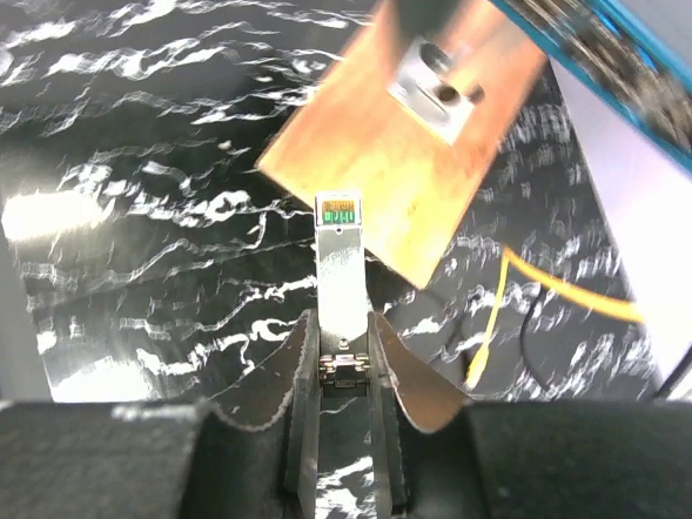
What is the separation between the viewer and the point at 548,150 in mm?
640

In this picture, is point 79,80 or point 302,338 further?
point 79,80

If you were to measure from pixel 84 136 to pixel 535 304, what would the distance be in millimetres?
535

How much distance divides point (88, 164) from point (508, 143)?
49.6cm

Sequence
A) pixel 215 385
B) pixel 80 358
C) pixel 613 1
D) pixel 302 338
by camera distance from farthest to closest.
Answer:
pixel 215 385 > pixel 80 358 > pixel 613 1 > pixel 302 338

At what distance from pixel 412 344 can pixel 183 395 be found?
9.45 inches

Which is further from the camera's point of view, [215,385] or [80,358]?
[215,385]

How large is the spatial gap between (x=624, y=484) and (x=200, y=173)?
0.461 metres

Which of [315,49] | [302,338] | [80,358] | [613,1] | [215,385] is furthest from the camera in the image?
[315,49]

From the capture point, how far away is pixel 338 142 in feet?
1.640

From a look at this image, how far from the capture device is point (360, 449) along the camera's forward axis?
462mm

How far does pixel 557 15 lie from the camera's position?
9.20 inches

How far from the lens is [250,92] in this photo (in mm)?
486

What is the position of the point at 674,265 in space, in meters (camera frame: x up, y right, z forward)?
(-0.009, 0.439, 0.604)

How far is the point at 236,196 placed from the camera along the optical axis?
460mm

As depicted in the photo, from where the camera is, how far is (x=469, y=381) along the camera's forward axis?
519 mm

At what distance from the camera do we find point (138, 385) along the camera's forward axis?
1.303 ft

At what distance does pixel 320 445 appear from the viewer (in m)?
0.448

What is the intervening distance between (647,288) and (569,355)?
171 millimetres

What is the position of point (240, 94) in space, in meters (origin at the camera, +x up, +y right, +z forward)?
(0.172, -0.110, 0.480)

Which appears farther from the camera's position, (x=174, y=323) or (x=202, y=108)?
(x=202, y=108)

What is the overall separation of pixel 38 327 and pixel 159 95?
0.781 feet

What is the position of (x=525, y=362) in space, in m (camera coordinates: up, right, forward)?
(-0.126, 0.221, 0.560)
